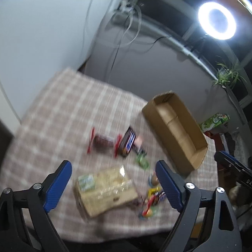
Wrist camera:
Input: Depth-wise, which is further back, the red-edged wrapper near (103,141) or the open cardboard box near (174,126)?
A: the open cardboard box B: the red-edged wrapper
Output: A
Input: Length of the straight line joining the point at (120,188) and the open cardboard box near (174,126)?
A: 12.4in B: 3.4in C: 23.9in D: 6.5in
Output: A
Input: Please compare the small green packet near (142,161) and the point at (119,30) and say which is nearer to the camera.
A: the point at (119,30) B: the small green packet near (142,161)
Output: B
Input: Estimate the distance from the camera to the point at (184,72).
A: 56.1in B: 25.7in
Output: B
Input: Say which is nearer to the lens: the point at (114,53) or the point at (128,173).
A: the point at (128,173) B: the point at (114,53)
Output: A
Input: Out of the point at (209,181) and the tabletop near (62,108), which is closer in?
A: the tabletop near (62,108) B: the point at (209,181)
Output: A
